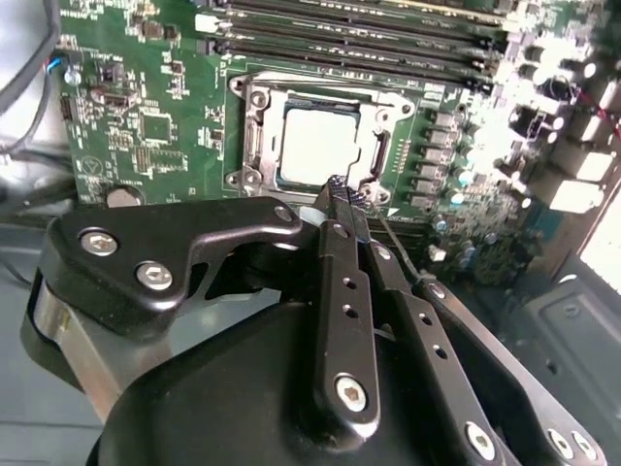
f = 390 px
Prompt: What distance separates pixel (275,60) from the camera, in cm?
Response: 20.1

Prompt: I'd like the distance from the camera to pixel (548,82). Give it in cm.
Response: 21.1

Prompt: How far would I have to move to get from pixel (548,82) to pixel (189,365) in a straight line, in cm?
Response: 23.6

